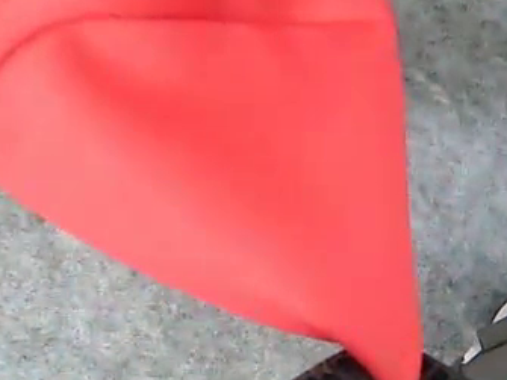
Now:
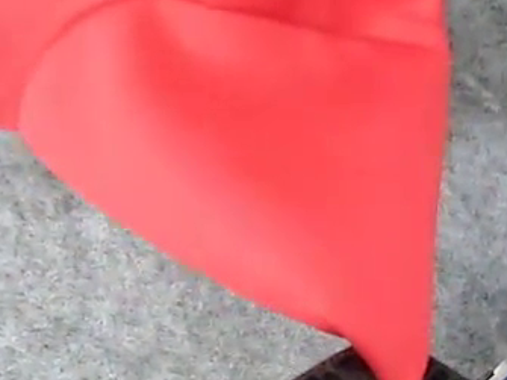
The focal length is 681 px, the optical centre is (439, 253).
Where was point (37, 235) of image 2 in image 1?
[11, 247]
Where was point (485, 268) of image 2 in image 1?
[447, 256]
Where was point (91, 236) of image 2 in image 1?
[64, 246]
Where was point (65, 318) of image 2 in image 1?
[42, 328]
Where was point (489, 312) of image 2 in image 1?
[454, 298]
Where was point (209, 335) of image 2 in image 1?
[184, 337]
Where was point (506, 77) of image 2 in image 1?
[453, 71]
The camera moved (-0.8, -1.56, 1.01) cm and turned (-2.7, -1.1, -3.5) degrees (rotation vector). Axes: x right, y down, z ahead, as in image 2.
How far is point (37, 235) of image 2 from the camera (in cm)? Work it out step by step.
Same point in image 1: (11, 247)
Lens distortion: small
Without the rotation = (11, 247) rotated by (2.7, 1.1, 3.5) degrees = (30, 190)
Disparity in y = 190 − 235 = -45 px
Pixels from centre = 190 − 253 = -63 px
Depth = (focal length × move down − pixels from centre × move ahead) ÷ disparity = (681 × (-1.56) − (-63) × 1.01) ÷ (-45) = (-1062.36 − (-63.63)) ÷ (-45) = -998.73 ÷ (-45) = 22.2 cm
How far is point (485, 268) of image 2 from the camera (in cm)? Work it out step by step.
Same point in image 1: (447, 256)
Lens distortion: small
Without the rotation = (447, 256) rotated by (2.7, 1.1, 3.5) degrees = (461, 225)
Disparity in y = 225 − 268 = -43 px
Pixels from centre = 225 − 253 = -28 px
Depth = (focal length × move down − pixels from centre × move ahead) ÷ disparity = (681 × (-1.56) − (-28) × 1.01) ÷ (-43) = (-1062.36 − (-28.28)) ÷ (-43) = -1034.08 ÷ (-43) = 24.0 cm
